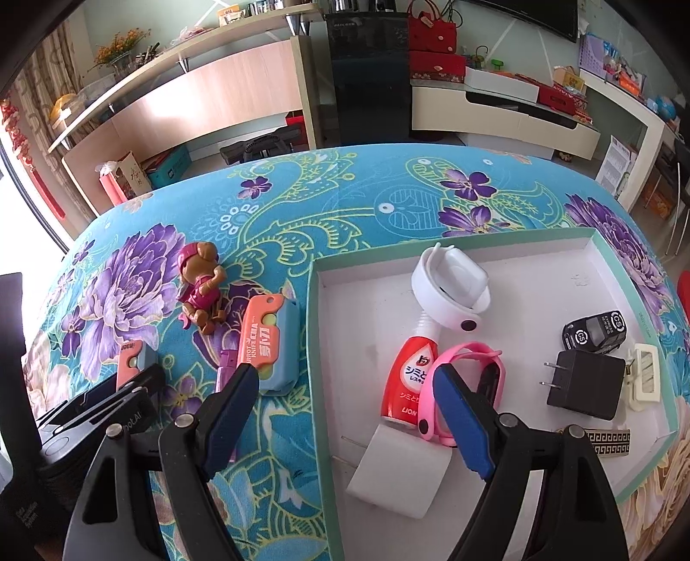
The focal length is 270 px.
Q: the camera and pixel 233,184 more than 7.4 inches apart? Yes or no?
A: yes
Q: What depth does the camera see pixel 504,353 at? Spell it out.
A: six inches
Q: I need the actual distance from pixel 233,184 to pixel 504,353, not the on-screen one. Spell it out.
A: thirteen inches
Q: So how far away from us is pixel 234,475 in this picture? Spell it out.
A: five inches
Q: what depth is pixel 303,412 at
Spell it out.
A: six inches
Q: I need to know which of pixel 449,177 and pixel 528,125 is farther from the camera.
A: pixel 528,125
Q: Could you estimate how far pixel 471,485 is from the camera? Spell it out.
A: four inches
